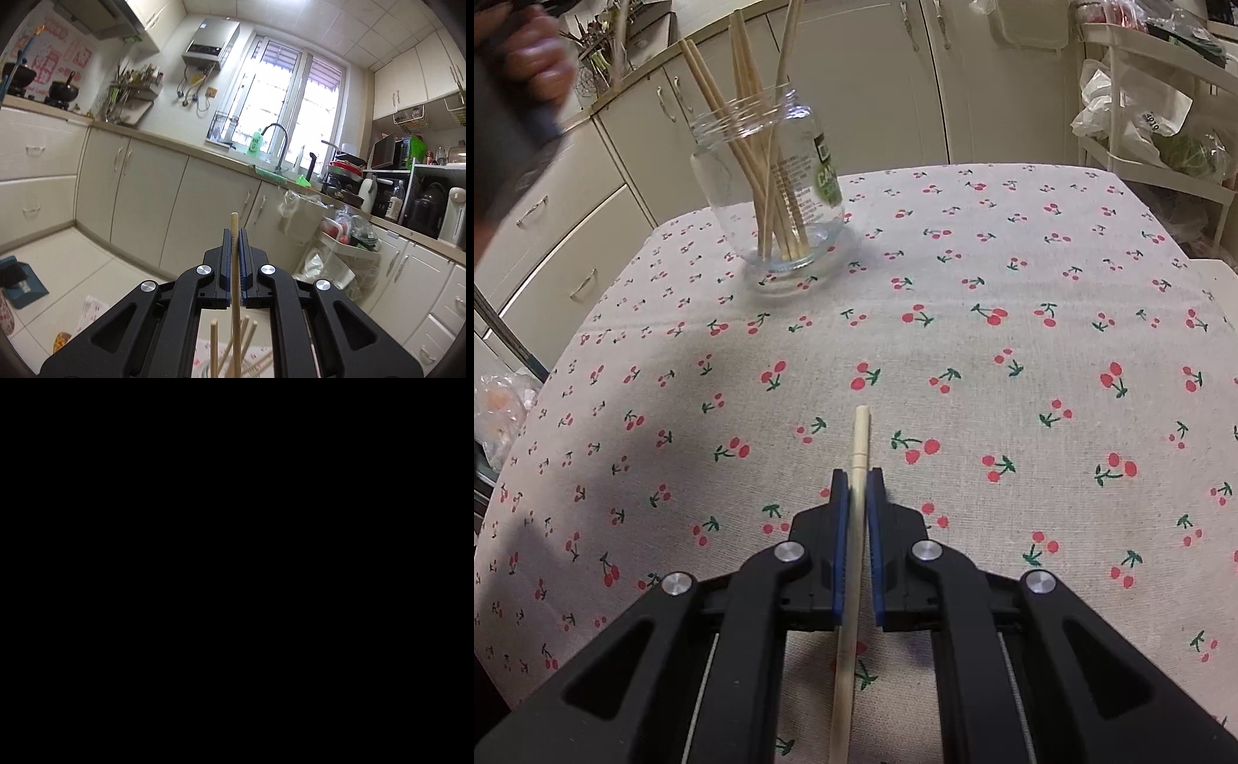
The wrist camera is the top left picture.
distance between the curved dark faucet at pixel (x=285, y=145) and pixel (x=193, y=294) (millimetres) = 1415
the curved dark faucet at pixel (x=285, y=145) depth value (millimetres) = 1347
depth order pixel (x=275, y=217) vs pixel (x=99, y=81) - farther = pixel (x=99, y=81)
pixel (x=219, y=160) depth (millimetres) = 877
